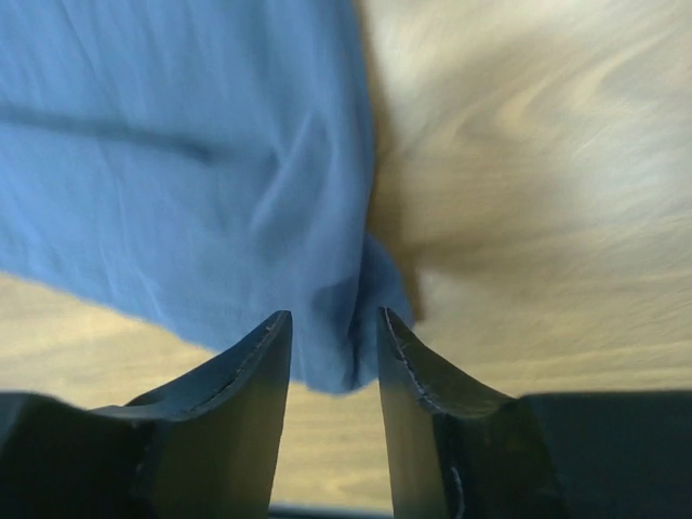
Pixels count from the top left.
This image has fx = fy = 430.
Prompt: Need the farther of point (421, 281) and point (17, 82) from the camera.
[A] point (421, 281)
[B] point (17, 82)
Response: [B]

Prompt: Point (176, 343): less than 50 centimeters from camera?
[A] No
[B] Yes
Response: [B]

Prompt: Less than 4.6 centimeters between the lens and point (228, 363)?
[A] No
[B] Yes
Response: [A]

Prompt: For point (271, 360) and point (347, 66), whose distance to the camera is larger?
[A] point (271, 360)
[B] point (347, 66)
Response: [B]

Prompt: Estimate how far from the lens point (315, 294) is.
[A] 18.5 centimeters
[B] 37.3 centimeters
Response: [A]

Prompt: What is the true 3D distance from point (315, 294) to point (176, 343)?
[A] 11.0 centimeters
[B] 5.7 centimeters
Response: [A]

